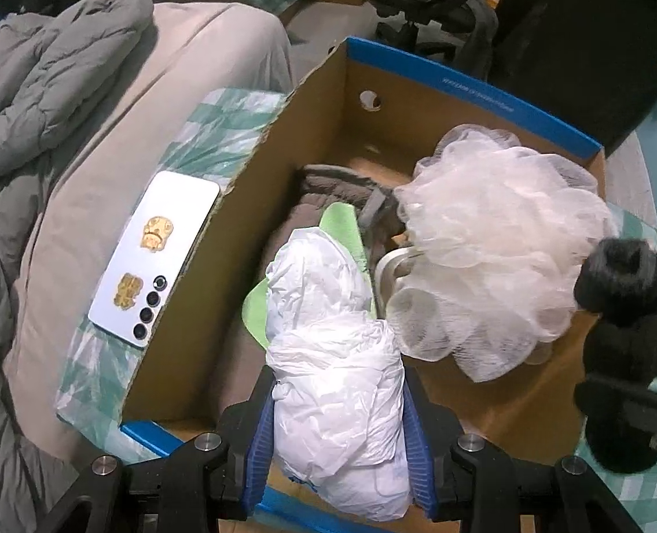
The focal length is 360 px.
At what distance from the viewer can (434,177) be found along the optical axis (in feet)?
0.698

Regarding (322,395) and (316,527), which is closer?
(322,395)

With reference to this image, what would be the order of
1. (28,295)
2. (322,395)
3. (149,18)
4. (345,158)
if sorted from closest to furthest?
(322,395) < (345,158) < (28,295) < (149,18)

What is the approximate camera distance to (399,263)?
236mm

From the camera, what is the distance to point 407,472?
0.089 m

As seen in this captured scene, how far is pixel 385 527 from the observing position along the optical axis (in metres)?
0.151

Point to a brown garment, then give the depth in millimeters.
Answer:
(327, 183), 253 millimeters

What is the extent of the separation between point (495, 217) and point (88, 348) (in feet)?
1.077

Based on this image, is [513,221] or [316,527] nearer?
[316,527]

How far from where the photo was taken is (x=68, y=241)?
22.92 inches

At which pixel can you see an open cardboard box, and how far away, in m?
(316, 119), 0.263 m

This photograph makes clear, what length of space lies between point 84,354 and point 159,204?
0.156 metres

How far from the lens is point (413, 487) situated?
0.081 m

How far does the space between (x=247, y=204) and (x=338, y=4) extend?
199.1 centimetres

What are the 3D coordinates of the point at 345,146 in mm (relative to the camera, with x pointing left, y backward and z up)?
(-16, -333, 116)

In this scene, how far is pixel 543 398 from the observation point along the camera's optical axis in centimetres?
19.7

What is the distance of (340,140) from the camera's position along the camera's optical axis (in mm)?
333

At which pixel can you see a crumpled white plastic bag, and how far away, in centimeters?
[339,374], 9.7 centimeters

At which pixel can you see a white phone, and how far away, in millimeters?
(154, 264), 285 millimeters

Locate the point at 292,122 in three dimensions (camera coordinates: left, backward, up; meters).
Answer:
(0.025, -0.228, 0.098)

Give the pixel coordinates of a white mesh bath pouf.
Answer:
(501, 235)

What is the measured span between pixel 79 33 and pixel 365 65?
0.822m
